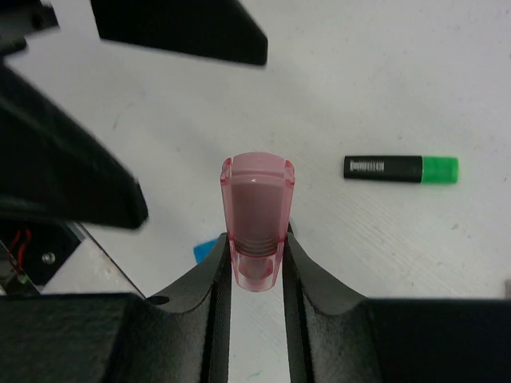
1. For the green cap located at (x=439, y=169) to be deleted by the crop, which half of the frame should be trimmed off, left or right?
right
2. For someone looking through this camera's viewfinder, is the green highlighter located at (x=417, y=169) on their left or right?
right
